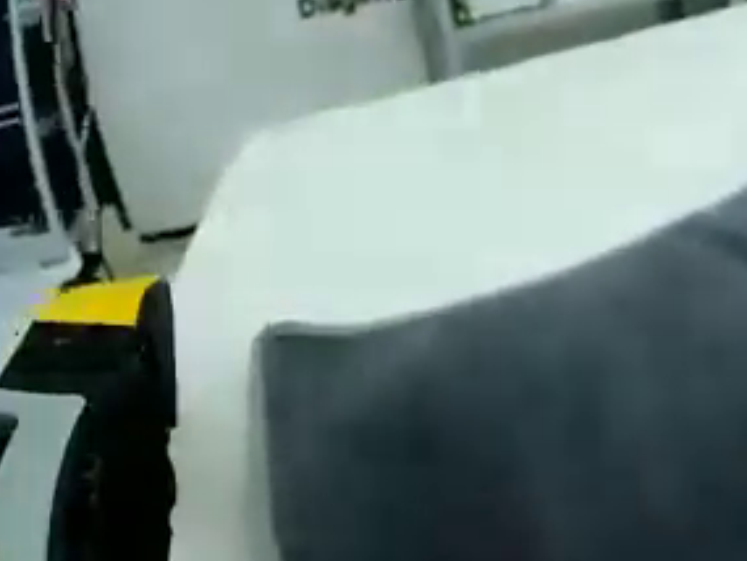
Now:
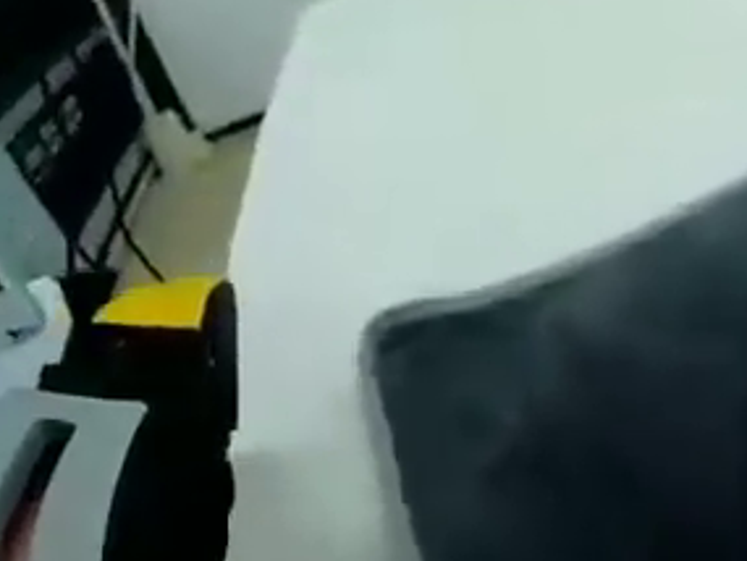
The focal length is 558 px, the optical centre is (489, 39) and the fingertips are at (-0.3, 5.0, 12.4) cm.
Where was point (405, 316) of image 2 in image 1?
[286, 331]
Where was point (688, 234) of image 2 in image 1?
[509, 308]
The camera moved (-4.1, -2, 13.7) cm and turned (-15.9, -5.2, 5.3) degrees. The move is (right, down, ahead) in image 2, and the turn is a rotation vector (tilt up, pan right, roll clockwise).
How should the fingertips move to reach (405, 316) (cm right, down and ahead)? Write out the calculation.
Match in image 1: (286, 331)
Lens distortion: too large to triangulate
Depth ≈ 25.1 cm
Right of the camera ≈ -4.2 cm
Down from the camera ≈ 13.8 cm
From the fingertips = (right, down, depth) − fingertips = (-4.2, 13.8, 25.1) − (-0.3, 5.0, 12.4) = (-3.9, 8.8, 12.7) cm
Would closing now pinch that exact spot? no
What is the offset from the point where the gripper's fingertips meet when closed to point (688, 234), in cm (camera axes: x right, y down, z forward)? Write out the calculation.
Match in image 1: (509, 308)
Lens distortion: too large to triangulate
Depth ≈ 24.8 cm
Right of the camera ≈ 9.7 cm
Down from the camera ≈ 9.5 cm
From the fingertips = (right, down, depth) − fingertips = (9.7, 9.5, 24.8) − (-0.3, 5.0, 12.4) = (10.0, 4.5, 12.4) cm
Would closing now pinch that exact spot? no
